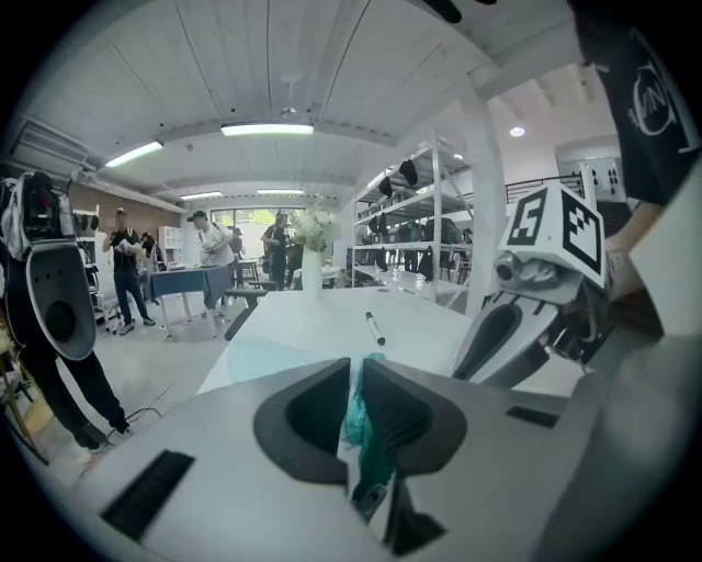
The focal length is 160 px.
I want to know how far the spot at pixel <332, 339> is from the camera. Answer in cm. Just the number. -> 33.3
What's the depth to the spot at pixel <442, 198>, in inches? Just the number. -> 49.1
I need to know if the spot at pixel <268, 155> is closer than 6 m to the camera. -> Yes
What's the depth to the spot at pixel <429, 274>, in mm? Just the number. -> 1271
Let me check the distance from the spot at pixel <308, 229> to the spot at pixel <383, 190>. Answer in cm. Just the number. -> 163.5
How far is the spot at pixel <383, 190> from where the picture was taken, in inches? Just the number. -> 69.8
